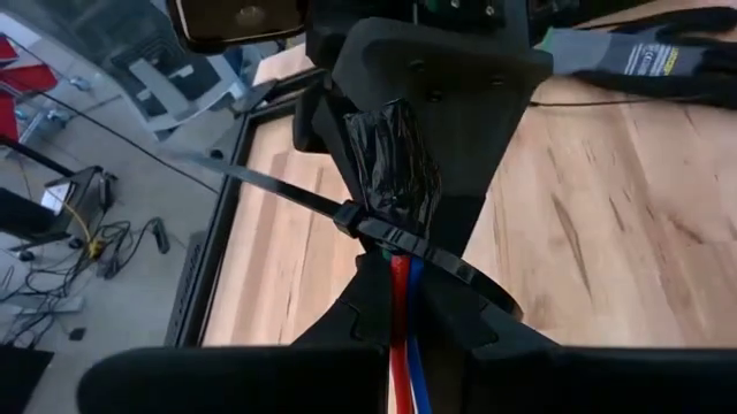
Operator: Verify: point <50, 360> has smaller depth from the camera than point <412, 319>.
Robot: Nope
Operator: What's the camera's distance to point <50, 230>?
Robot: 2.38 m
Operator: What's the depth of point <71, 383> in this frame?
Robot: 1.83 m
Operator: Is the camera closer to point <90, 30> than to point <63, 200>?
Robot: Yep
